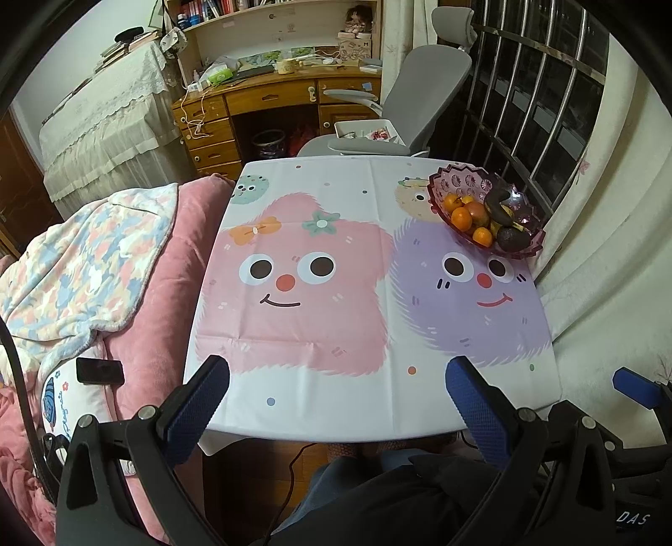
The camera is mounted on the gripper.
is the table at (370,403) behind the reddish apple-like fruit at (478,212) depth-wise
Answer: no
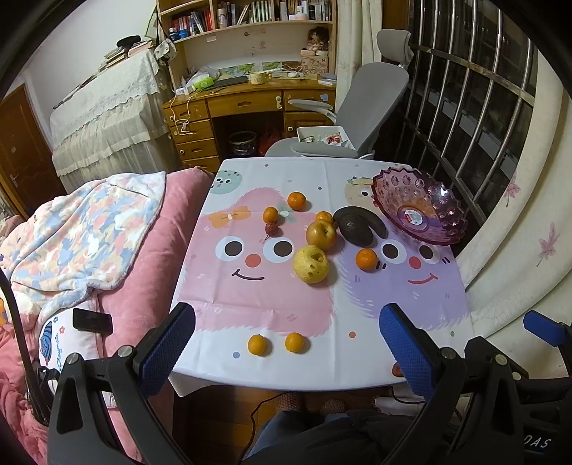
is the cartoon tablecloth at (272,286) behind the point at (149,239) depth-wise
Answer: no
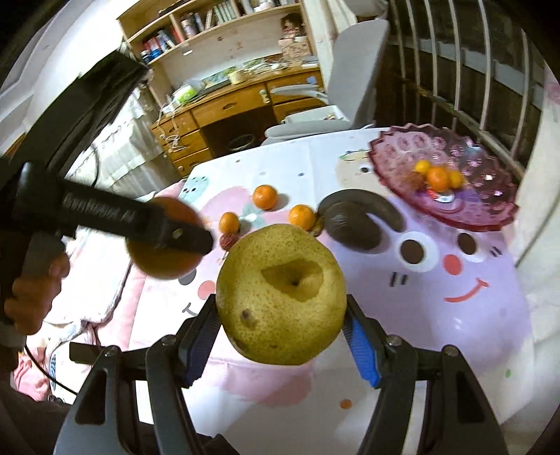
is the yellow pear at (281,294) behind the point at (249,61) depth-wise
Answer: no
